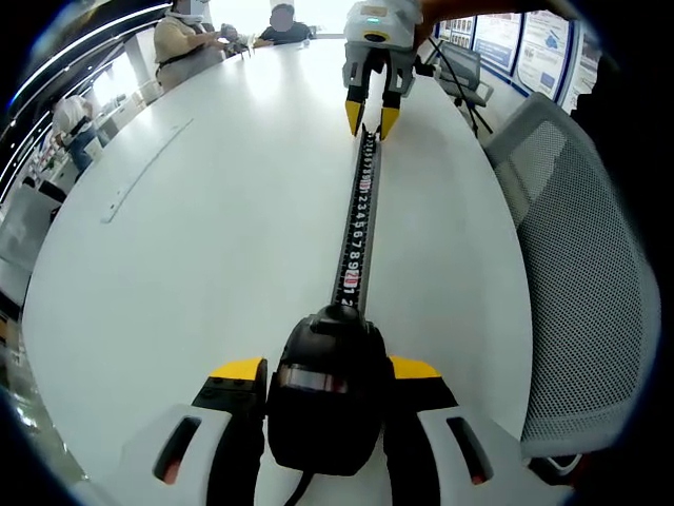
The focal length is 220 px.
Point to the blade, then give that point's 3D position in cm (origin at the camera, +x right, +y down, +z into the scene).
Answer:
[358, 221], at (2.3, -3.4, 19.7)

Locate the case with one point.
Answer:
(329,393)

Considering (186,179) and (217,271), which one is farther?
(186,179)

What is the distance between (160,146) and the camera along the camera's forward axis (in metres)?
0.326

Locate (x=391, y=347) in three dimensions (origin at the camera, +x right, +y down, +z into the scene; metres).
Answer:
(0.043, 0.064, 0.153)

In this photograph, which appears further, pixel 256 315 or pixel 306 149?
pixel 306 149

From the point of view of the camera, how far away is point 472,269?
7.13 inches

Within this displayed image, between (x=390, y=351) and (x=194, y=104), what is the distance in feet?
2.357

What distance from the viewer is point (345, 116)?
312 millimetres

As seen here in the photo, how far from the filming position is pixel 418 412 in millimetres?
63

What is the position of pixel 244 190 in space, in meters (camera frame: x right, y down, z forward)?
(-0.099, -0.080, 0.233)

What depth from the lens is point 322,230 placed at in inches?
7.99

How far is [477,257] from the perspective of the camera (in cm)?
18.6

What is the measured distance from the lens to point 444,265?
184 millimetres

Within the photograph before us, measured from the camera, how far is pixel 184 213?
0.730 ft

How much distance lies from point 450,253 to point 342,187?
128mm

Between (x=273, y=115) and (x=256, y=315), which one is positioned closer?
(x=256, y=315)

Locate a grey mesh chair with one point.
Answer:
[574,274]

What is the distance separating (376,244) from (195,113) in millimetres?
547

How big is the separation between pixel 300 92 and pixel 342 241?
0.404m
